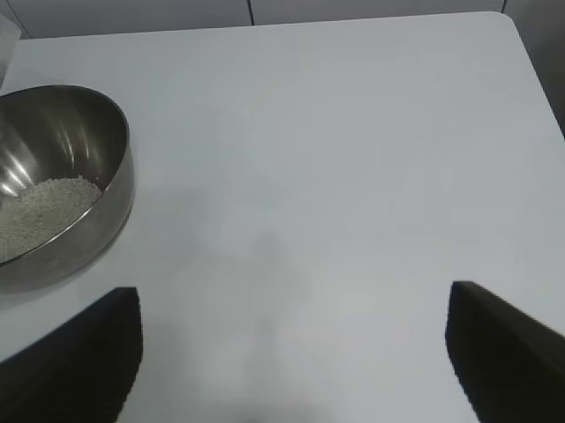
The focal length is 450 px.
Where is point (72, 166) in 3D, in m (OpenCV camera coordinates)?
(-0.216, -0.036, 0.463)

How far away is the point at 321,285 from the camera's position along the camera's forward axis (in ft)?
1.22

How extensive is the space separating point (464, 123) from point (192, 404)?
0.38 meters

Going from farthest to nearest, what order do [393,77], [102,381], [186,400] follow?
[393,77] → [186,400] → [102,381]

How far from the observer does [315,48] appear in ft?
1.95

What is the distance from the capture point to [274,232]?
1.343ft

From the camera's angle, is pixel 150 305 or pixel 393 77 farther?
pixel 393 77

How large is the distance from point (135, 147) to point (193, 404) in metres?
0.29

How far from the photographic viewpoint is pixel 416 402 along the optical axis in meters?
0.31

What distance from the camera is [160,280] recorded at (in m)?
0.38

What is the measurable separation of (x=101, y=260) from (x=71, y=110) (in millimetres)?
155

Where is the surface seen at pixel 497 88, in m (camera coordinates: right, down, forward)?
(0.239, -0.128, 0.516)

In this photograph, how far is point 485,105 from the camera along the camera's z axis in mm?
500

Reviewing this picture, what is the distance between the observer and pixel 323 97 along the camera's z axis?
1.736ft

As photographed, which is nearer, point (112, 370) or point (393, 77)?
point (112, 370)

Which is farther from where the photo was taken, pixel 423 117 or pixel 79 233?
pixel 423 117

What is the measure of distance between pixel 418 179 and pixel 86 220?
11.63 inches

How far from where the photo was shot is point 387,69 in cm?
55.5

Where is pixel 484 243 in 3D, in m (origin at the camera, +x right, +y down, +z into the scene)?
(0.169, 0.036, 0.387)

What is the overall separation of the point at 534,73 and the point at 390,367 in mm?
400

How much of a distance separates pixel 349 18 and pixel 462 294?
632mm

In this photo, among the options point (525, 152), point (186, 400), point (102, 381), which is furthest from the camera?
point (525, 152)

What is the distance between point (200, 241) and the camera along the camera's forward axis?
0.41 meters
